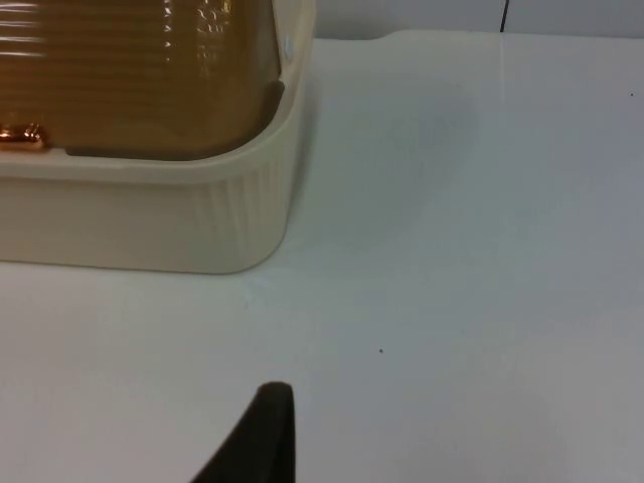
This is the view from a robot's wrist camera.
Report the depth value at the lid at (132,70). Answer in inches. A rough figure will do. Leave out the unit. 15
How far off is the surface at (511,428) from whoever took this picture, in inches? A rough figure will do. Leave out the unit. 16
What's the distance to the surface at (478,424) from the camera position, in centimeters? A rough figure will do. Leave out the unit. 41
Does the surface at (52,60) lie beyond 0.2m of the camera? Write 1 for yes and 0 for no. 1
